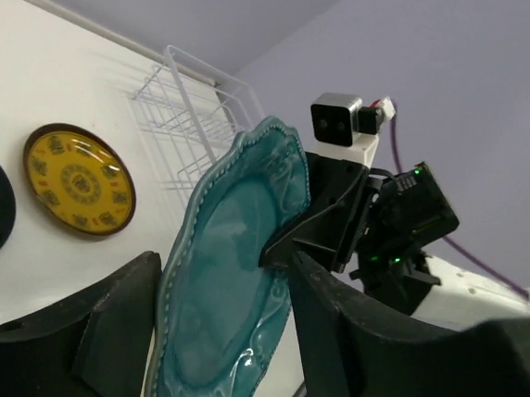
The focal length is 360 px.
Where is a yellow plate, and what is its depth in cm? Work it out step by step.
Pixel: (76, 175)
Edges: (33, 133), (125, 225)
Size in pixels = sqrt((125 - 33)^2 + (225 - 133)^2) = 130 px
Actual size ≈ 14.7 cm
Depth = focal length * actual size / size in pixels = 360 * 14.7 / 130 = 40.7 cm
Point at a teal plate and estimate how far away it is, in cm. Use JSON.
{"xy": [222, 309], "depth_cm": 24.0}
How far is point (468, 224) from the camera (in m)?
0.744
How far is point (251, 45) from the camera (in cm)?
88.6
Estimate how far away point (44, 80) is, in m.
0.470
